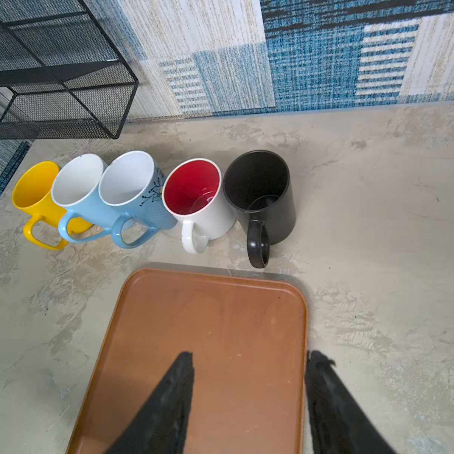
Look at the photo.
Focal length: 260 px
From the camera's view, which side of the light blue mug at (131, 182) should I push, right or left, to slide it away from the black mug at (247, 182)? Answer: right
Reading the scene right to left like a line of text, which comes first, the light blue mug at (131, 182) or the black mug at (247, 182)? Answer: the black mug
